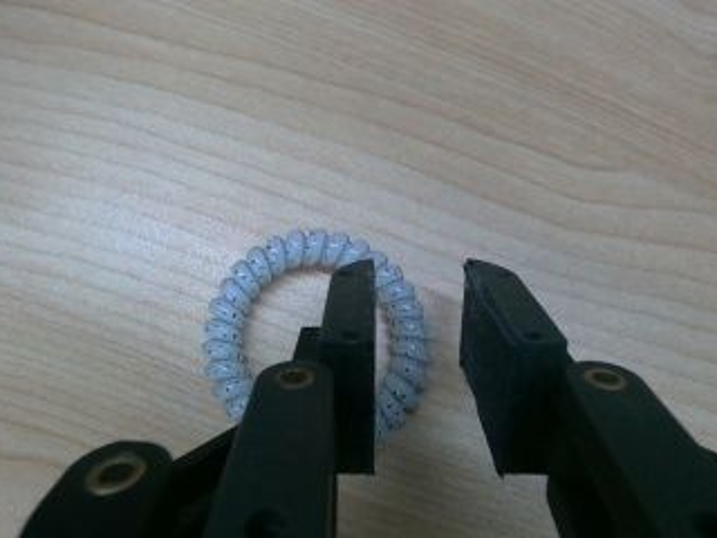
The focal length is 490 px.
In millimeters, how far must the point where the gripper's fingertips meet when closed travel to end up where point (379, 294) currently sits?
9

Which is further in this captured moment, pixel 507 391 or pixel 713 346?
pixel 713 346

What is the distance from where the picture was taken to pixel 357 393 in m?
0.072

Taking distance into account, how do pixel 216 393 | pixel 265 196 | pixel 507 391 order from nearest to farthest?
pixel 507 391 → pixel 216 393 → pixel 265 196

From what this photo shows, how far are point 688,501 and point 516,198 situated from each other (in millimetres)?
92

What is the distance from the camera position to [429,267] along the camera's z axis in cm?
12.3

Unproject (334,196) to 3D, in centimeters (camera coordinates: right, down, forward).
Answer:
(-0.6, -1.9, 12.8)

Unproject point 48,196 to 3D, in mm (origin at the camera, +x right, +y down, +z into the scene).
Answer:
(-79, -19, 126)

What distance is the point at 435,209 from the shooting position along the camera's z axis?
0.417ft

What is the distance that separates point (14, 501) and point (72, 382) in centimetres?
2.6

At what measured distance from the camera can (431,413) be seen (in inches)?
4.50

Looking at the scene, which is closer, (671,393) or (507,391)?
(507,391)

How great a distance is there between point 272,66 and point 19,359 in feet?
0.320

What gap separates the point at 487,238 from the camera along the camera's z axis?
12.6 centimetres

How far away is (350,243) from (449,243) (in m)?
0.025

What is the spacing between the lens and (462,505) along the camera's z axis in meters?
0.109

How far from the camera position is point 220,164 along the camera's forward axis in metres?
0.129

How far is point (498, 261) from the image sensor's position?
0.124m

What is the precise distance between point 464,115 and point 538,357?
8.6cm

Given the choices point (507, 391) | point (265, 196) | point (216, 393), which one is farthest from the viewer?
point (265, 196)

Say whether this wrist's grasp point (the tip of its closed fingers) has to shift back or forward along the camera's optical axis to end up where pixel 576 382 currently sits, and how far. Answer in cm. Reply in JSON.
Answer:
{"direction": "back", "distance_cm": 4.6}

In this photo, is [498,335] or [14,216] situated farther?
[14,216]

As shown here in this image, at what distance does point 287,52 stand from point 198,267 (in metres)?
0.066

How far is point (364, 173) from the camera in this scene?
129 millimetres

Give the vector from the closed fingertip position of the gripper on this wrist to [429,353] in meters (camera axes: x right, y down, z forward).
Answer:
(0.004, 0.014, 0.005)

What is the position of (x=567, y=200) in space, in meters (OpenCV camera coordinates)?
(0.056, -0.018, 0.129)

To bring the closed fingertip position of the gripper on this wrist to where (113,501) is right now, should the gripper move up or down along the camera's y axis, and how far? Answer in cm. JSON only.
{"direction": "down", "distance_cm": 1.8}
